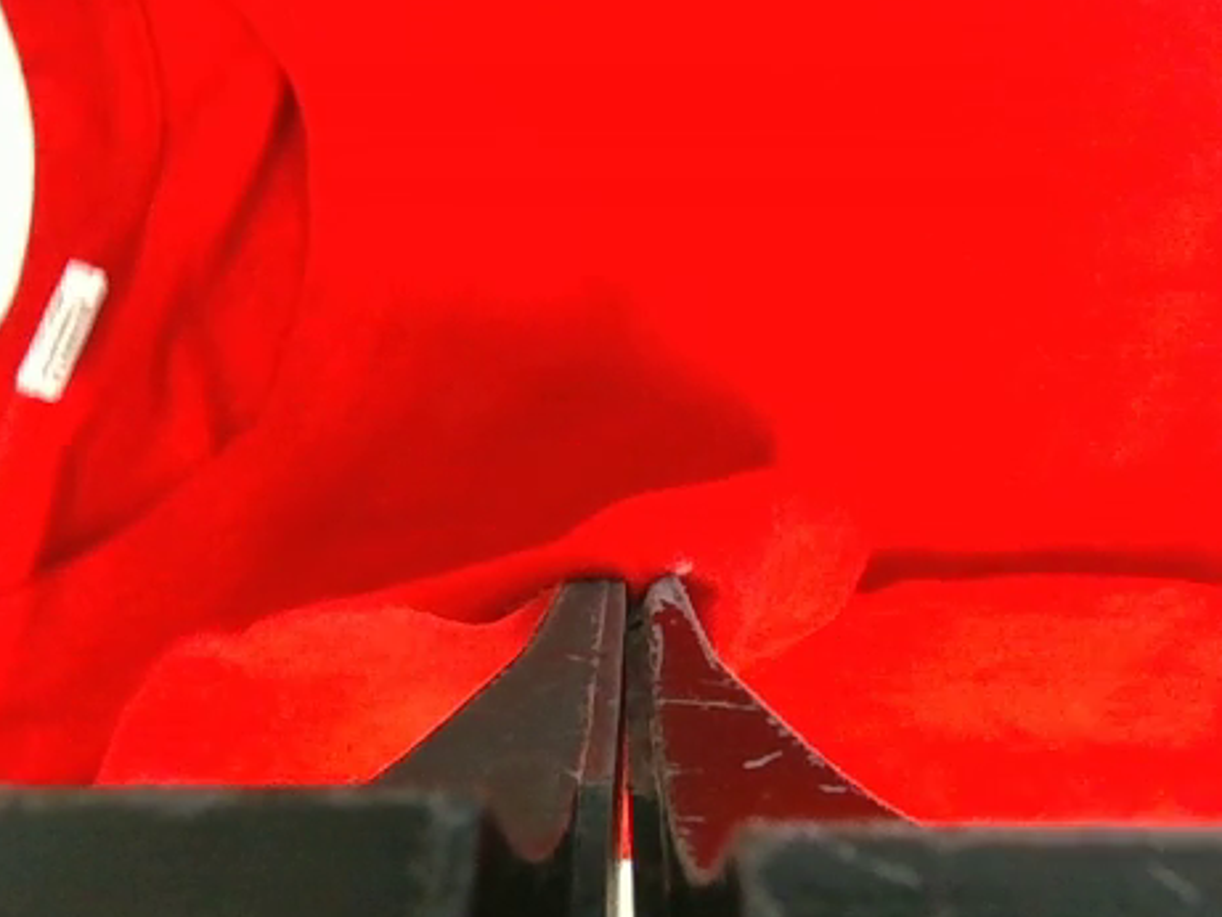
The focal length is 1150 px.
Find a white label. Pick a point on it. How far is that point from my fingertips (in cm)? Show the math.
Where the fingertips would meet: at (621, 594), depth ≈ 14.9 cm
White label: at (59, 329), depth ≈ 24.0 cm
Forward = object depth − fingertip depth = 24.0 − 14.9 = 9.1 cm
Right of the fingertips ≈ -11.8 cm
Down from the fingertips ≈ -4.4 cm
Total distance = √(forward² + right² + down²) = √(9.1² + (-11.8)² + (-4.4)²) = 15.5 cm
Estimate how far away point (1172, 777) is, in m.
0.391
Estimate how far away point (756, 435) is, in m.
0.320
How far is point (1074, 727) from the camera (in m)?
0.372
